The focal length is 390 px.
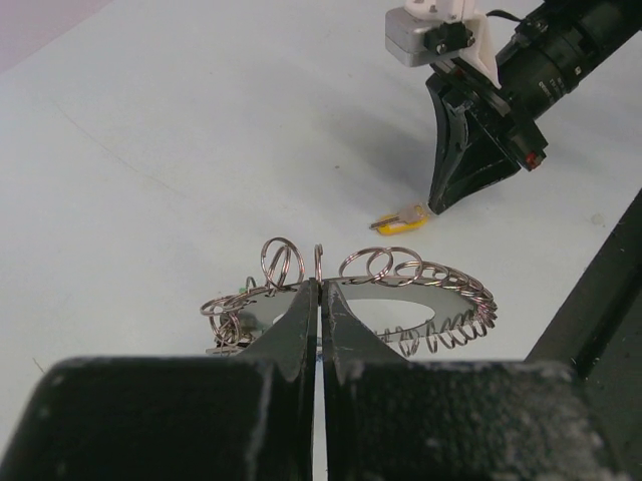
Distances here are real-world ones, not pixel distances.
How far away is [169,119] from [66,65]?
0.194m

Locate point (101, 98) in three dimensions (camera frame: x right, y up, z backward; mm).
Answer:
(-285, 186, -497)

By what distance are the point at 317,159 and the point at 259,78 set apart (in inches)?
5.83

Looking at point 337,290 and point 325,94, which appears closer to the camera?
point 337,290

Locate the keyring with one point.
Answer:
[402,271]

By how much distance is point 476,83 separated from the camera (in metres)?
0.270

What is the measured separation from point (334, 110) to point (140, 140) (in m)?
0.232

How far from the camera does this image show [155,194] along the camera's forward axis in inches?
16.90

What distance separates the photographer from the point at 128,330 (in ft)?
1.208

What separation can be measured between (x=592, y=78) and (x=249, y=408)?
565mm

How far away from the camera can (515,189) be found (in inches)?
15.72

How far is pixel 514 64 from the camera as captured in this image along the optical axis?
27.6cm

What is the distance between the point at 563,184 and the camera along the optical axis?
397mm

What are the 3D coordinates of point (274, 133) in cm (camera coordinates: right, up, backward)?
(-5.8, 12.7, -45.2)

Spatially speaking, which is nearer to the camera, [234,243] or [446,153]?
[446,153]

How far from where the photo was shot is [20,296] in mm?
391

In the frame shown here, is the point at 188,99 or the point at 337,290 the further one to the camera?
the point at 188,99

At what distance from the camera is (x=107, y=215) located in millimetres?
423
